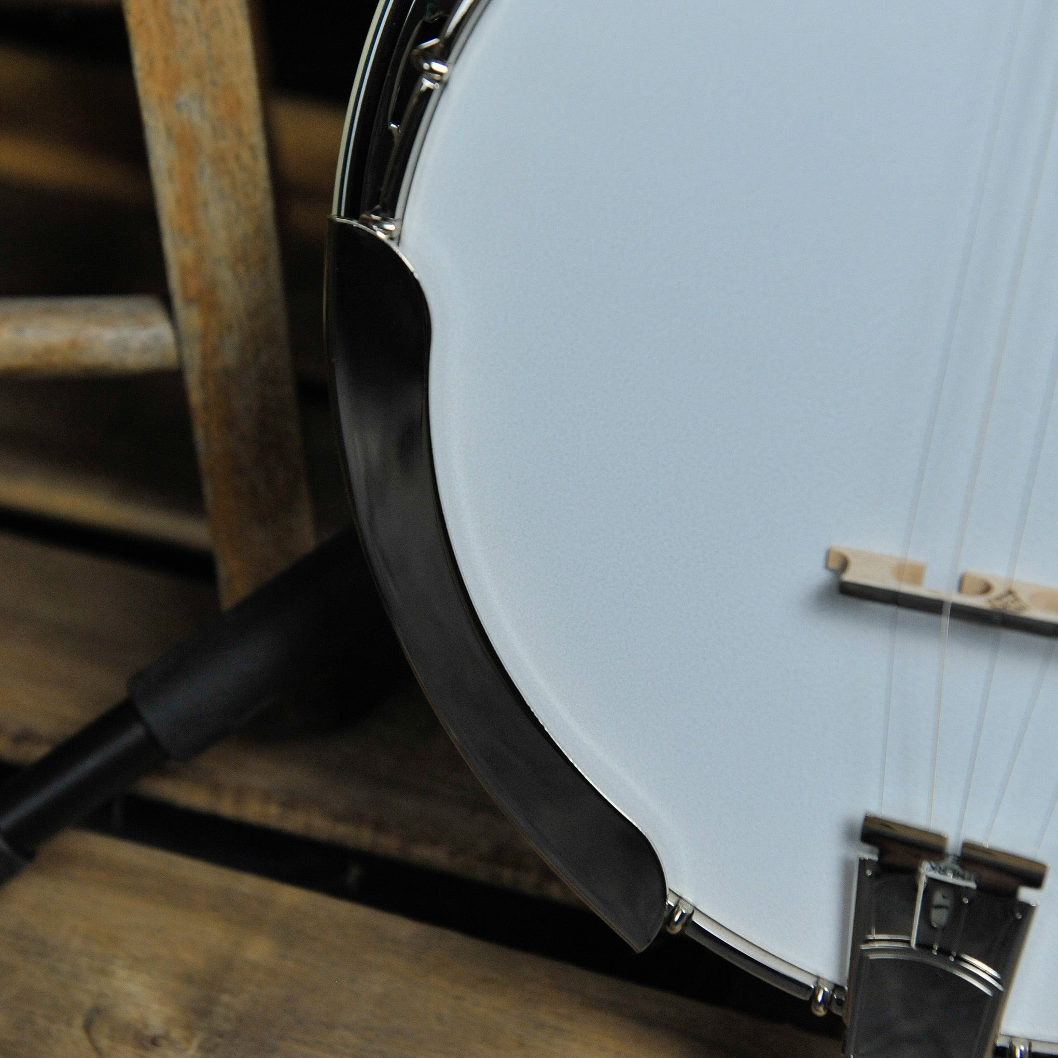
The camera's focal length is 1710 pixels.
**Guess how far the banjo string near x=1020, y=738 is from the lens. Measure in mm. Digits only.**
392

